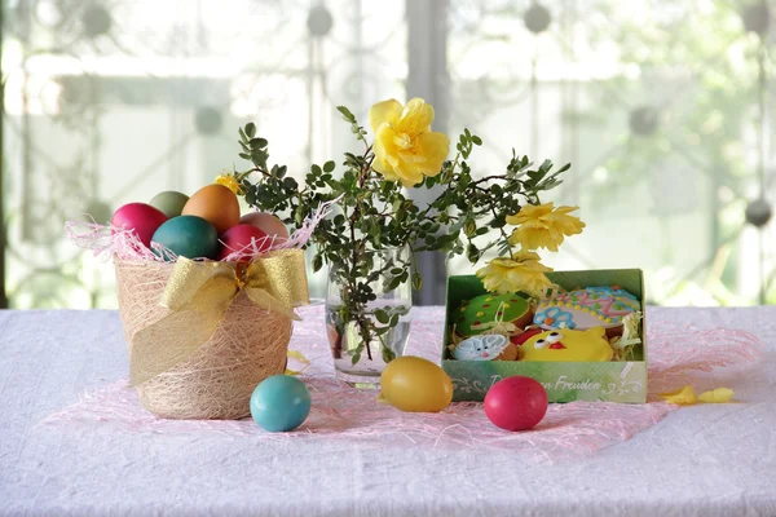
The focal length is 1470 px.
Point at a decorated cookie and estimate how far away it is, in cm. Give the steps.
Position in the image: (587, 309)
Edge pixels: (534, 316), (640, 304)
Apparent span = √((640 - 534)² + (316 - 304)²) = 107 px
Physical span ≈ 9.0 cm
Distance from the camera = focal length × physical span / apparent span = 1470 × 9.0 / 107 = 123.6 cm
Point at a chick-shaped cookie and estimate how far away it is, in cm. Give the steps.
Position in the image: (567, 345)
Edge pixels: (517, 350), (608, 344)
Apparent span = √((608 - 517)² + (350 - 344)²) = 91 px
Physical span ≈ 7.4 cm
Distance from the camera = focal length × physical span / apparent span = 1470 × 7.4 / 91 = 119.5 cm
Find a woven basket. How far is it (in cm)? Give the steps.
Position in the image: (214, 361)
Edge pixels: (117, 290), (256, 384)
Apparent span = √((256 - 117)² + (384 - 290)²) = 168 px
Physical span ≈ 13.1 cm
Distance from the camera = focal length × physical span / apparent span = 1470 × 13.1 / 168 = 114.6 cm
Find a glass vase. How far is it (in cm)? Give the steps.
Position in the image: (369, 314)
Edge pixels: (355, 385), (382, 250)
Apparent span = √((382 - 355)² + (385 - 250)²) = 138 px
Physical span ≈ 11.5 cm
Distance from the camera = focal length × physical span / apparent span = 1470 × 11.5 / 138 = 122.5 cm
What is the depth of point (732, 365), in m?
1.305
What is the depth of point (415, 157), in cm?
111.4
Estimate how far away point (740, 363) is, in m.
1.310
